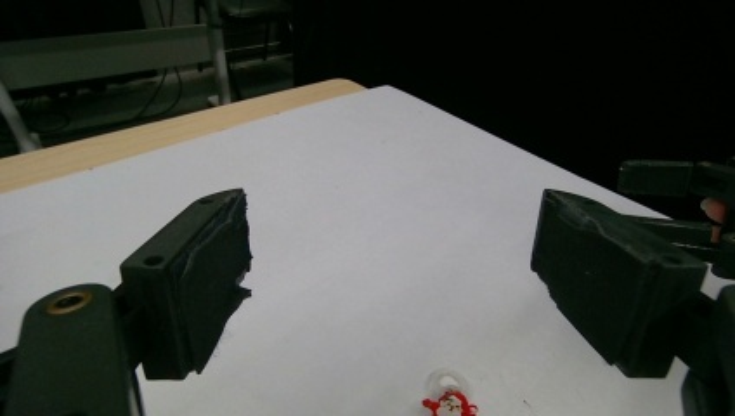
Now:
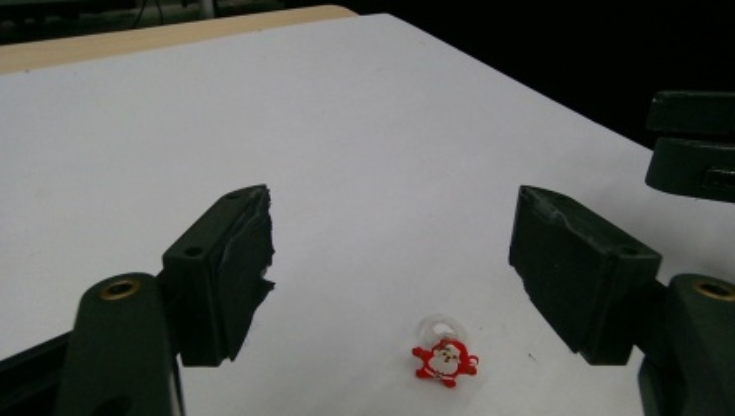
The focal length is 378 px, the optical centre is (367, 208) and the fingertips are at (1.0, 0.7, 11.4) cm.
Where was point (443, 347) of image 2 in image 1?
[447, 398]
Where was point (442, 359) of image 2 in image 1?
[447, 409]
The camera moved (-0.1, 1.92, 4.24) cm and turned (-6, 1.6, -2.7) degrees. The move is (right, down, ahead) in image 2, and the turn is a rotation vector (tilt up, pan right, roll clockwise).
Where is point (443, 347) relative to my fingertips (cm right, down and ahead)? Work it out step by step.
In image 1: (447, 398)
Lens distortion: small
With the camera's turn undone = (447, 398) rotated by (6, -1.6, 2.7) degrees = (425, 353)
Parallax in x = 425 - 443 = -18 px
Pixels from centre = 425 - 367 = 58 px
Depth = (focal length · move right - pixels from centre · move ahead) / parallax = (378 · (-0.1) - 58 · 4.24) / (-18) = (-37.8 - 245.92) / (-18) = -283.72 / (-18) = 15.8 cm
Right of the camera = (x - centre x) · depth / focal length = (443 - 367) · 15.8 / 378 = 3.2 cm
Down from the camera = (y - centre y) · depth / focal length = (347 - 208) · 15.8 / 378 = 5.8 cm
From the fingertips = (right, down, depth) - fingertips = (3.2, 5.8, 15.8) - (1.0, 0.7, 11.4) = (2.2, 5.1, 4.4) cm
Between the fingers? no
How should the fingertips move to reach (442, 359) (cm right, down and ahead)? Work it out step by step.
In image 1: (447, 409)
Lens distortion: small
With the camera's turn undone = (447, 409) rotated by (6, -1.6, 2.7) degrees = (424, 363)
Parallax in x = 424 - 442 = -18 px
Pixels from centre = 424 - 367 = 57 px
Depth = (focal length · move right - pixels from centre · move ahead) / parallax = (378 · (-0.1) - 57 · 4.24) / (-18) = (-37.8 - 241.68) / (-18) = -279.48 / (-18) = 15.5 cm
Right of the camera = (x - centre x) · depth / focal length = (442 - 367) · 15.5 / 378 = 3.1 cm
Down from the camera = (y - centre y) · depth / focal length = (359 - 208) · 15.5 / 378 = 6.2 cm
From the fingertips = (right, down, depth) - fingertips = (3.1, 6.2, 15.5) - (1.0, 0.7, 11.4) = (2.1, 5.5, 4.1) cm
Between the fingers? no
